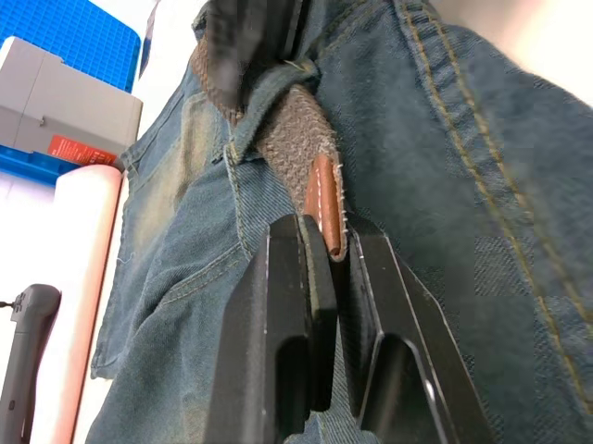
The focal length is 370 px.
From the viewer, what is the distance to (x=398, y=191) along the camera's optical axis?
0.109m

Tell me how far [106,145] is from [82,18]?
0.315 metres

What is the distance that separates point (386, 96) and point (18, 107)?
18.68 inches

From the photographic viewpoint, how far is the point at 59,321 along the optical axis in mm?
407

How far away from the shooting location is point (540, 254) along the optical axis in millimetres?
80

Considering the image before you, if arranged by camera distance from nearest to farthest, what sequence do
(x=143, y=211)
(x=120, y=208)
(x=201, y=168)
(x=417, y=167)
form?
1. (x=417, y=167)
2. (x=201, y=168)
3. (x=143, y=211)
4. (x=120, y=208)

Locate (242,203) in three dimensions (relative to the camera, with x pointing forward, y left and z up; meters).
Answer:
(0.156, 0.021, 0.007)

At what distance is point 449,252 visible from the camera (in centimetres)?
9.5

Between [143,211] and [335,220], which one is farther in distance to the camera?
[143,211]

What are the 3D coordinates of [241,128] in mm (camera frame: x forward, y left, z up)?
(138, 19, 35)

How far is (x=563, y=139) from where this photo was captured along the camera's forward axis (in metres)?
0.080

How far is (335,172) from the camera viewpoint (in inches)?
3.59

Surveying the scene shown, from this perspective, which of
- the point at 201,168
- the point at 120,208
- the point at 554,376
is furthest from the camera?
the point at 120,208

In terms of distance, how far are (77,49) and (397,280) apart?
718mm

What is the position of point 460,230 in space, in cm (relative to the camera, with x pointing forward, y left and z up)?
(9.4, -4.5, -0.3)

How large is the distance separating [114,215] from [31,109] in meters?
0.157

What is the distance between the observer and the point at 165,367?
0.221 metres

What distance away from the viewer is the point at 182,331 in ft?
0.705

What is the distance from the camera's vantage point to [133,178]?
44.4 centimetres

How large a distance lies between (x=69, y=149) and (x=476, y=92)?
1.697 ft

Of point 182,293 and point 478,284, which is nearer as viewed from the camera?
point 478,284

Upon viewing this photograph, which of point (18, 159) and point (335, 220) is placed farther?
point (18, 159)

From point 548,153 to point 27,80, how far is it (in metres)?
0.549
